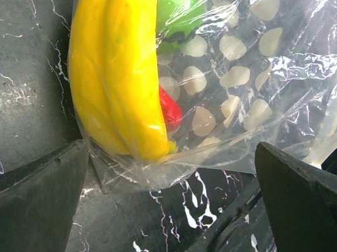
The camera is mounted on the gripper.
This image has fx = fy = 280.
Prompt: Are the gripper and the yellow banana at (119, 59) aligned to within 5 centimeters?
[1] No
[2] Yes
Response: [2]

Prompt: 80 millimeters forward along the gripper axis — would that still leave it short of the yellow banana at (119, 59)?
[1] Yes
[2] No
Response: [2]

